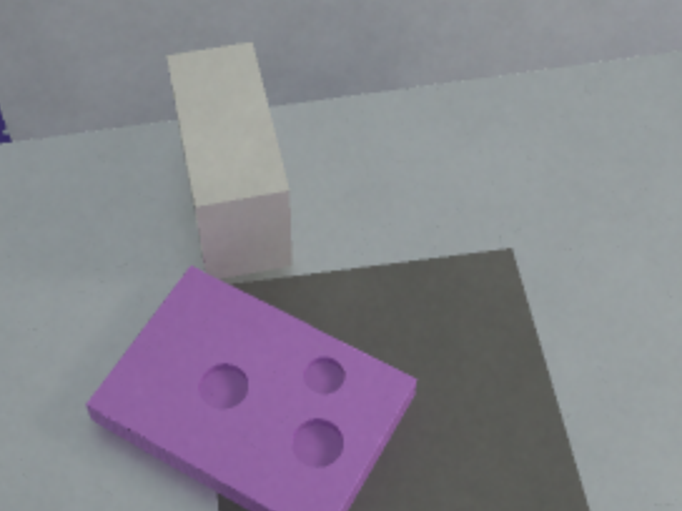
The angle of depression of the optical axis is 57 deg.
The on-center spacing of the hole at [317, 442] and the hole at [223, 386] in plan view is 2.5 in.
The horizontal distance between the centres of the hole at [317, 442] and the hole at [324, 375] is 1.6 in.
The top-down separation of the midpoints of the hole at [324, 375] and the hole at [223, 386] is 2.3 in.
